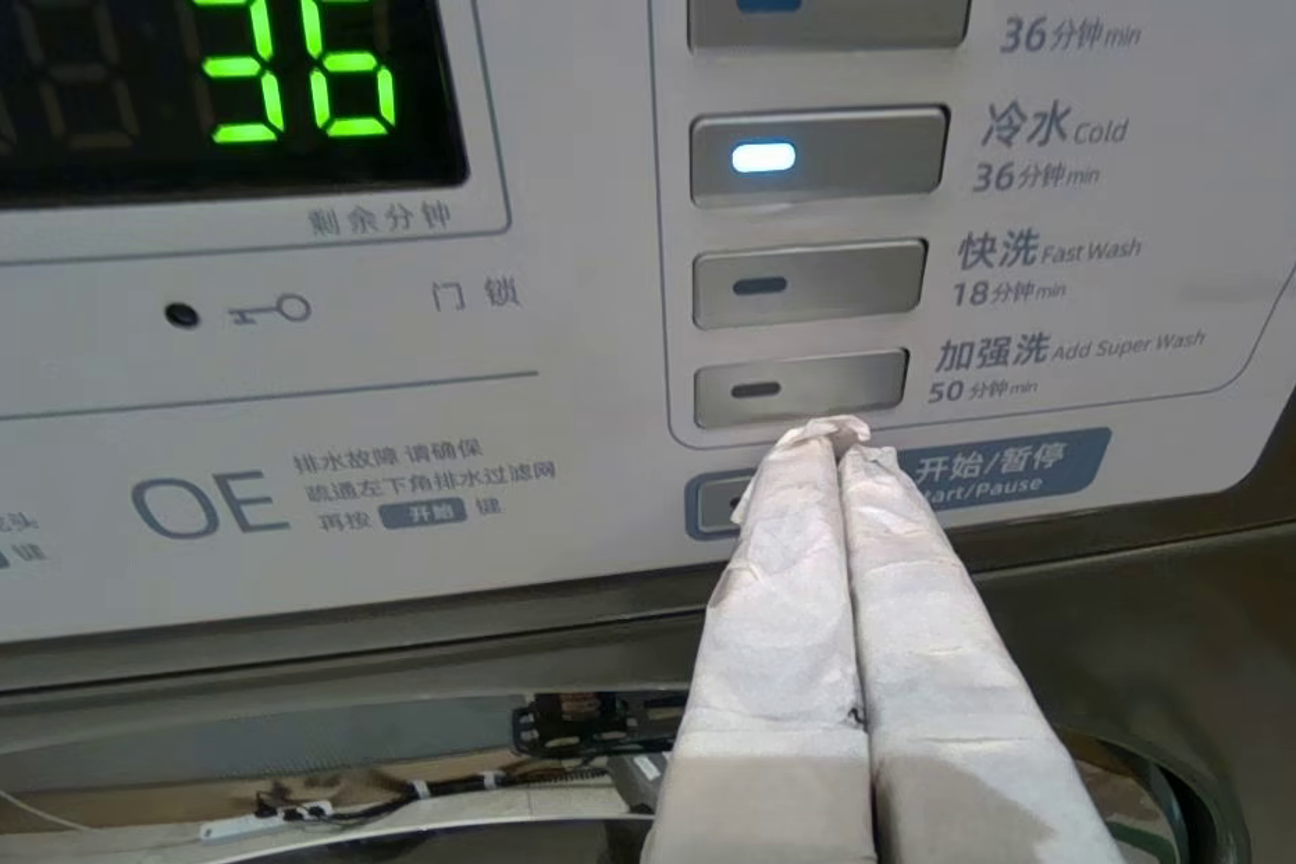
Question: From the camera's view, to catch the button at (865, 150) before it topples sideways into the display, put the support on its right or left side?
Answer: left

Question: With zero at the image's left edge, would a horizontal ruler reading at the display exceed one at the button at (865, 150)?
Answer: no

